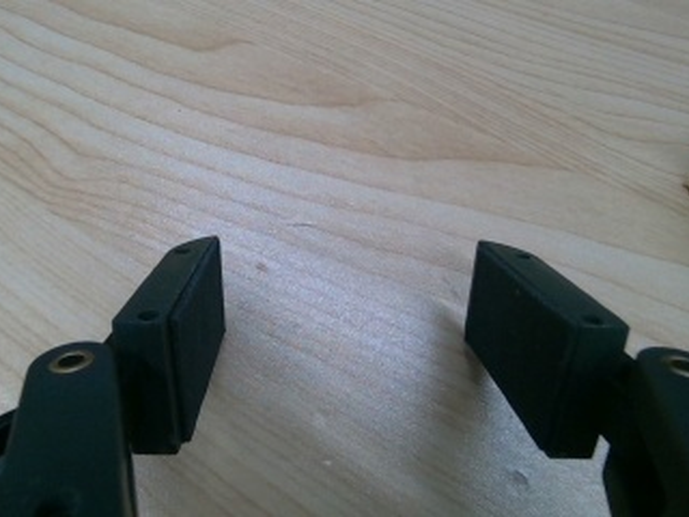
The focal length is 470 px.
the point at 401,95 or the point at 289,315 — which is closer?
the point at 289,315

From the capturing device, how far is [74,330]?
0.335 feet

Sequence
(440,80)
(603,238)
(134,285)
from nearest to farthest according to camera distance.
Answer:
(134,285)
(603,238)
(440,80)

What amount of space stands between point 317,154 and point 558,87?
85 mm

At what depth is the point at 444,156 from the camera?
138 millimetres

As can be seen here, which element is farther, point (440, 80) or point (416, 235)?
point (440, 80)

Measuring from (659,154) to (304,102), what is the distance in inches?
4.25

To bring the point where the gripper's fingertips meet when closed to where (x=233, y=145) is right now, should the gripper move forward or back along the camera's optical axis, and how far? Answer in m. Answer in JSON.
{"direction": "forward", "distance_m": 0.020}

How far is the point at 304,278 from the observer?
0.114m

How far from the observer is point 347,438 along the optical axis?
0.320ft

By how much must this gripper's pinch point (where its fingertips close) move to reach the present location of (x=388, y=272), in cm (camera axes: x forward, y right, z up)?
(0.5, 1.1, 0.3)

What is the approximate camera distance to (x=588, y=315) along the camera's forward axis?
7.0 cm

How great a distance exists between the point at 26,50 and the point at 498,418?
0.576ft

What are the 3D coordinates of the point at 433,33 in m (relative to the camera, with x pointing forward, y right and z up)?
(0.166, 0.031, 0.079)

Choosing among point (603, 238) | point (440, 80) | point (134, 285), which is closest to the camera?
point (134, 285)

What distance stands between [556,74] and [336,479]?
14.4 cm

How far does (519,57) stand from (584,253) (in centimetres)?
7.7

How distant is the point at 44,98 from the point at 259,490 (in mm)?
128

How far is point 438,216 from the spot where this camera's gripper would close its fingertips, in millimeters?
34

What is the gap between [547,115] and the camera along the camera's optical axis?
0.151 metres

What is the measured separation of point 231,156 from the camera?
131 mm

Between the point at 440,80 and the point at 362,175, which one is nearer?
the point at 362,175

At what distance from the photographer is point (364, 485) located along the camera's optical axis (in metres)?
0.094

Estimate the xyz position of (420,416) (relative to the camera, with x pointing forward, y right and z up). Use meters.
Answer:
(0.101, 0.016, -0.034)

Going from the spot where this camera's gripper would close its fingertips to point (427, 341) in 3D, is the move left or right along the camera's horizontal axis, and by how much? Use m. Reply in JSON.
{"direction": "right", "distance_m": 0.019}

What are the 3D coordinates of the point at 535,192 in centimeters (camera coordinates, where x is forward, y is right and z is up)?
(13.4, 5.3, 1.8)

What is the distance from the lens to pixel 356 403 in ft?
0.331
